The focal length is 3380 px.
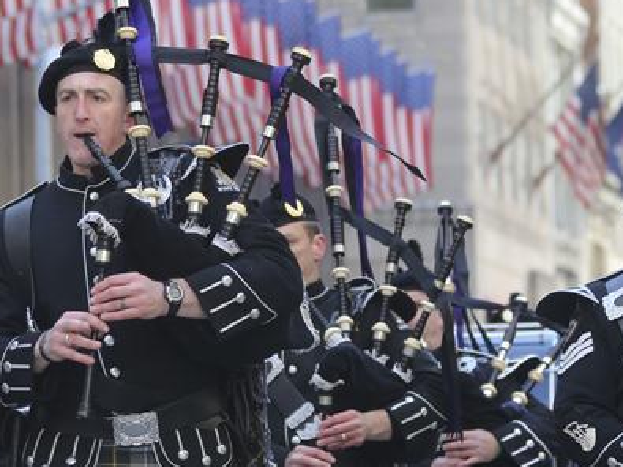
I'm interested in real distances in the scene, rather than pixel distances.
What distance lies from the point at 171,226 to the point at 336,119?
3.93 ft

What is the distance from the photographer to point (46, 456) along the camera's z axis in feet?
30.3

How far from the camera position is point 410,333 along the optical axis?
42.5 ft

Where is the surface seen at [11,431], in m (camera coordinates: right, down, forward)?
(-0.94, 0.62, 10.58)

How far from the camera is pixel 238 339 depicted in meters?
9.14

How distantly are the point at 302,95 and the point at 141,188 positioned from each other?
1011 mm

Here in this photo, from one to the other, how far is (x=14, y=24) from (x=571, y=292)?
2192 centimetres

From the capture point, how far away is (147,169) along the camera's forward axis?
30.6 ft

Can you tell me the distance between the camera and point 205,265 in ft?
30.3

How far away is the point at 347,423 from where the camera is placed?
38.1 feet

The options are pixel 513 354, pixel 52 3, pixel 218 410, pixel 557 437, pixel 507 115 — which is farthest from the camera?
pixel 507 115

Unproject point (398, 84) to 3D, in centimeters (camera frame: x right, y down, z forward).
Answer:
(117, -201, 4556)

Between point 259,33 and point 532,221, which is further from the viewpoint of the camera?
point 532,221

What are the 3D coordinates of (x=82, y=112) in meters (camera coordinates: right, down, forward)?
(-0.64, -0.34, 9.46)

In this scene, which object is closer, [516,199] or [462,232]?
[462,232]

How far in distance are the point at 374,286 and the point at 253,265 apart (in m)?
3.84

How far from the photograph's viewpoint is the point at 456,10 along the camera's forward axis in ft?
205

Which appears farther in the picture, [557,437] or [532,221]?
[532,221]

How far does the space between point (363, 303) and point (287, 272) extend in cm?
357

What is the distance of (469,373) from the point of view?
533 inches

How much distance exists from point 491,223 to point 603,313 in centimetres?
5236

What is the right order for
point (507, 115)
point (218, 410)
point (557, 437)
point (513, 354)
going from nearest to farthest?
point (218, 410)
point (557, 437)
point (513, 354)
point (507, 115)

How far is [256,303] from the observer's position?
9112 millimetres
